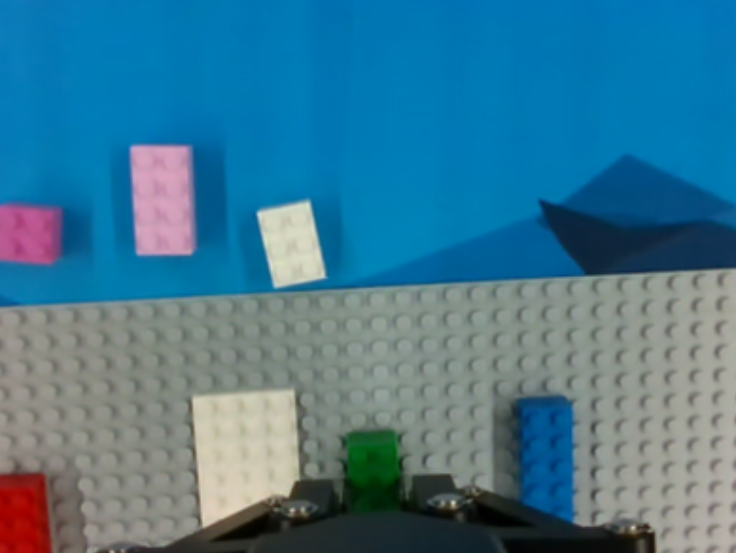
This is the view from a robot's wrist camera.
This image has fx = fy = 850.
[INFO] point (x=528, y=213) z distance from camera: 10.5 inches
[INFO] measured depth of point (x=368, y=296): 10.6 inches
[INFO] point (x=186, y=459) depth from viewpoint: 11.0 inches
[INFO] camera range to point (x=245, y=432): 10.9 inches
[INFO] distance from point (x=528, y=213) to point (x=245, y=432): 4.5 inches
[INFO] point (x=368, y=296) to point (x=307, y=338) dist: 0.9 inches
